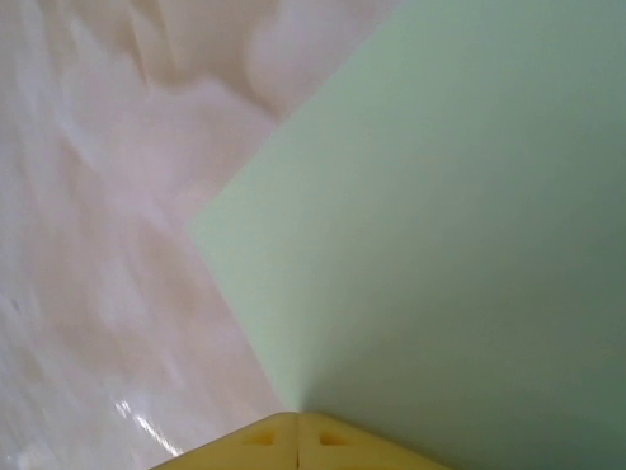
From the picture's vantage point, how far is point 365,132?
0.073m

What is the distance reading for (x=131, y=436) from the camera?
13.4 cm

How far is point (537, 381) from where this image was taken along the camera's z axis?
65 millimetres

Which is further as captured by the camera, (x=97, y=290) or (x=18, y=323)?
(x=18, y=323)

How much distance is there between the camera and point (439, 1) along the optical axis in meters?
0.063

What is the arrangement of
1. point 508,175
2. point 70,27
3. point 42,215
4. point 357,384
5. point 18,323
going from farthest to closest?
point 18,323 → point 42,215 → point 70,27 → point 357,384 → point 508,175

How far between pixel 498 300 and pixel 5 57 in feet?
0.461

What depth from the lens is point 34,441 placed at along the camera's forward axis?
0.590 ft

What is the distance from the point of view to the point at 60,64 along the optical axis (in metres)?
0.119

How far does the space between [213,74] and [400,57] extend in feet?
0.120

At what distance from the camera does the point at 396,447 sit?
75 millimetres

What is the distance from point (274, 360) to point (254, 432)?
0.016 meters

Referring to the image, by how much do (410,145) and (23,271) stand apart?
0.459 feet

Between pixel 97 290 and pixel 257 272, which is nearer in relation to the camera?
pixel 257 272

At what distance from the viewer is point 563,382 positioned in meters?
0.063

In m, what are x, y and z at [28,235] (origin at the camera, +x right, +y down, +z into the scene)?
(-0.087, 0.000, 0.149)

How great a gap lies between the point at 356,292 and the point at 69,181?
3.47 inches

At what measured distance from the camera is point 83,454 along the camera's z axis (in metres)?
0.156

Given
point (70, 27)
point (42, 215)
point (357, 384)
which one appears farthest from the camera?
point (42, 215)

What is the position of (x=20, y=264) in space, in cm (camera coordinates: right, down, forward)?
(-9.4, 1.0, 15.7)

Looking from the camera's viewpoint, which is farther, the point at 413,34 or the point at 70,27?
the point at 70,27

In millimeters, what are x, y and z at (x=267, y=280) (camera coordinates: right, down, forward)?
(-8, 8, 91)

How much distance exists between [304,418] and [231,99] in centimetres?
5.7
